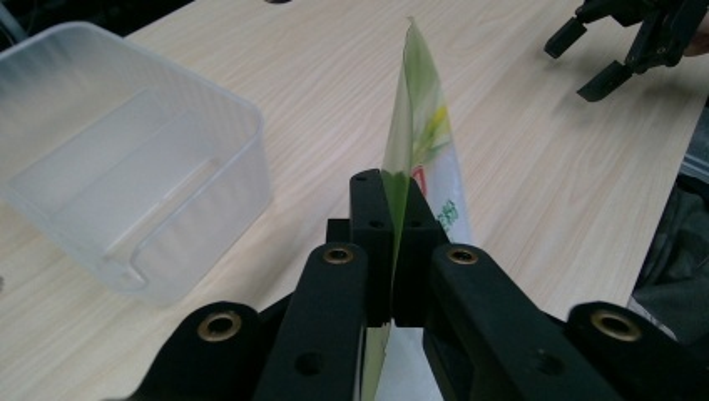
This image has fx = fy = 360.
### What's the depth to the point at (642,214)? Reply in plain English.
30.9 cm or so.

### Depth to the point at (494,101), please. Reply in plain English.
The point at (494,101) sits about 38.7 cm away.

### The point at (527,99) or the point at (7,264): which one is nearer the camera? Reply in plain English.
That would be the point at (7,264).

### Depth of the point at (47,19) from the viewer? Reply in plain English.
Estimated at 151.6 cm.

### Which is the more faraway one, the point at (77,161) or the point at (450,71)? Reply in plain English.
The point at (450,71).

